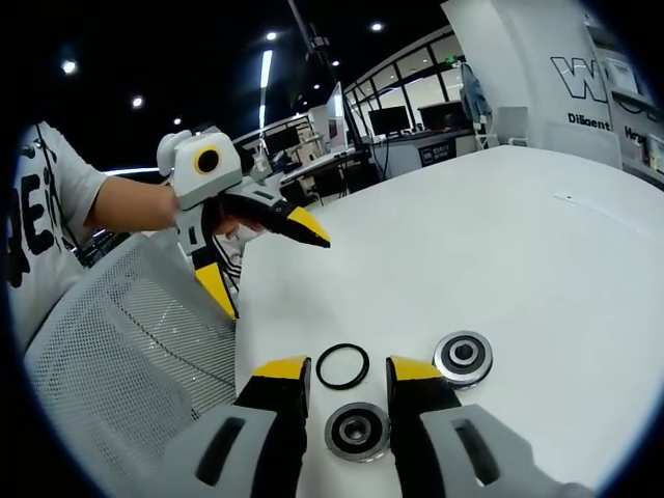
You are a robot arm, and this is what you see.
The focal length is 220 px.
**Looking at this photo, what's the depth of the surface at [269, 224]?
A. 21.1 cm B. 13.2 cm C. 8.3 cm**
A

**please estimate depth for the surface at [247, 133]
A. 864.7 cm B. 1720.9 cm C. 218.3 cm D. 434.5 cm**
D

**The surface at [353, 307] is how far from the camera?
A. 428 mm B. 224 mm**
B

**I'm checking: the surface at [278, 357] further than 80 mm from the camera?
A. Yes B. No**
A

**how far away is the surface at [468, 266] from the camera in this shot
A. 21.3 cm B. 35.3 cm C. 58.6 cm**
A

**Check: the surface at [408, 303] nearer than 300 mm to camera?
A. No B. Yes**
B

